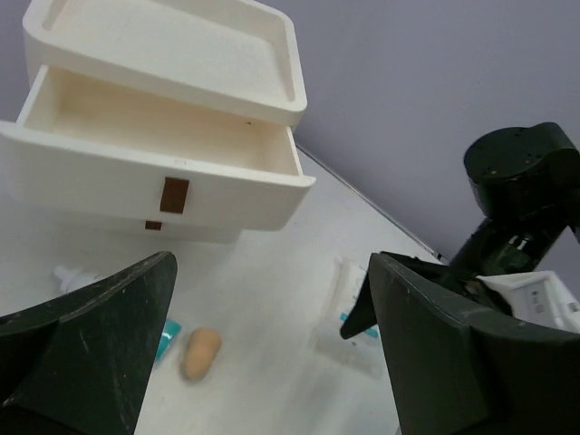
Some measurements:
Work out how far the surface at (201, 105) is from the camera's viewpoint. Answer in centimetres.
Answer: 35.9 cm
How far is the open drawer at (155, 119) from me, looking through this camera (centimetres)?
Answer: 41.8 cm
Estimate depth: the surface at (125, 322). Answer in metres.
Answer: 0.106 m
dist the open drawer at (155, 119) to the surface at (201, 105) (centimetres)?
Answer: 9.0 cm
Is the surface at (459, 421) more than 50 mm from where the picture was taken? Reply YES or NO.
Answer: YES
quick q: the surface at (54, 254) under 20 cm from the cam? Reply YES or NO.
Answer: NO
